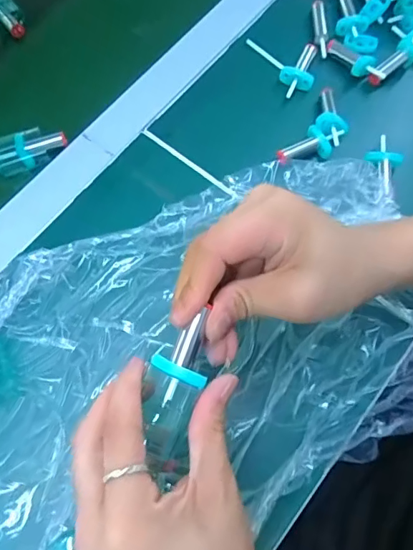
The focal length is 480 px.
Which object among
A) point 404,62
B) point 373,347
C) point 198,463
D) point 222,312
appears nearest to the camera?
point 198,463

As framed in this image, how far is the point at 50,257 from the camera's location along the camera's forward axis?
0.381 metres

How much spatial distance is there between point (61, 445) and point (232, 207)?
0.213 meters

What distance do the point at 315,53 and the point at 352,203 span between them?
0.616ft

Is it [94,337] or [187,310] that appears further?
[94,337]

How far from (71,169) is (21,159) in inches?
1.77

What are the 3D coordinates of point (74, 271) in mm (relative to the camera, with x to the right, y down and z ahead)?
(-105, -3, 373)

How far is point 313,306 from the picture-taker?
0.263 meters

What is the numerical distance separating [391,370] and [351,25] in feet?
1.100

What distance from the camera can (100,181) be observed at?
42.2 cm

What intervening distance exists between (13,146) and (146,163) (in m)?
0.121

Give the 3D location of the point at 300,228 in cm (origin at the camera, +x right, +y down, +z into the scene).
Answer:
(4.8, -2.4, 25.0)

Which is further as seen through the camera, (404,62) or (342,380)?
(404,62)

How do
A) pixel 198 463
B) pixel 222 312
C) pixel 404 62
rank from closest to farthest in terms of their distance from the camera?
pixel 198 463, pixel 222 312, pixel 404 62

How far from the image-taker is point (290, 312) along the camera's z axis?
263 mm

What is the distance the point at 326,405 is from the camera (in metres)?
0.350

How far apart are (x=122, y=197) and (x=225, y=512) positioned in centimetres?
27.7

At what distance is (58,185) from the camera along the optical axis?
419 mm

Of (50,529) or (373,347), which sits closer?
(50,529)

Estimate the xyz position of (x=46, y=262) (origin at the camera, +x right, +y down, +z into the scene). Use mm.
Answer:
(-130, -10, 381)

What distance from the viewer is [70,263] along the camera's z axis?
0.375 m

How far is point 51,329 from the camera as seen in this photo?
358 millimetres

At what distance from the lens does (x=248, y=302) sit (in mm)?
266
